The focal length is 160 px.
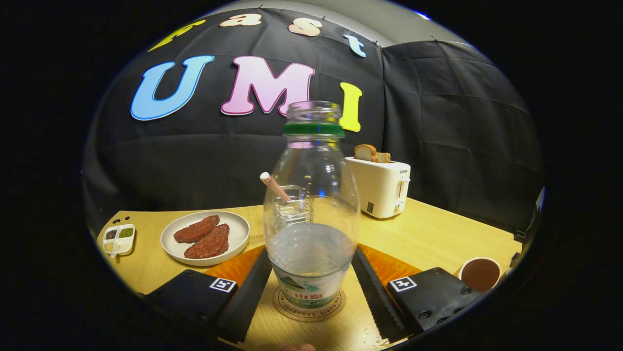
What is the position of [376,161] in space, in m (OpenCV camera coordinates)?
(0.165, -0.064, 0.412)

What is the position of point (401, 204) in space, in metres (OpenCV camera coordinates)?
(0.231, 0.070, 0.387)

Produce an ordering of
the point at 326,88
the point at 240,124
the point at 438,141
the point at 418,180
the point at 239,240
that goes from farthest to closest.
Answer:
the point at 418,180, the point at 438,141, the point at 326,88, the point at 240,124, the point at 239,240

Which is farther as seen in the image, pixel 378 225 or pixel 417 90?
pixel 417 90

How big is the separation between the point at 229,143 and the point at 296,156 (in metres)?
0.427

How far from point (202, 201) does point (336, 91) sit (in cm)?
72.4

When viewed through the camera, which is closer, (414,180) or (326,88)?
(326,88)

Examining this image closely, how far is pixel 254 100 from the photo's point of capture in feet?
1.397

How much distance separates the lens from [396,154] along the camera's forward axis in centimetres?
88.7

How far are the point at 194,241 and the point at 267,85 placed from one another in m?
0.556

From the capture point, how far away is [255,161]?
1.566 ft

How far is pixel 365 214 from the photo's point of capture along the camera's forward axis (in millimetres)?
424

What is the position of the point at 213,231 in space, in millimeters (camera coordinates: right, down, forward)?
(-207, 116, 261)

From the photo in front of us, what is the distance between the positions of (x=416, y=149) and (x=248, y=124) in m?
0.890

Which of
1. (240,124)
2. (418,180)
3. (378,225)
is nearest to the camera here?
(378,225)

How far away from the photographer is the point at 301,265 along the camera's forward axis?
0.287 ft

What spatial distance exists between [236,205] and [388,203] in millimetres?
448

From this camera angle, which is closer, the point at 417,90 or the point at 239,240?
the point at 239,240

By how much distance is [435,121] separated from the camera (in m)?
0.678

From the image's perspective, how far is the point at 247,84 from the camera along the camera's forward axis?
0.392m

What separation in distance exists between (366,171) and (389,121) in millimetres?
700

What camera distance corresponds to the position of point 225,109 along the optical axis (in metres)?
0.379

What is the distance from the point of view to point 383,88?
828 millimetres
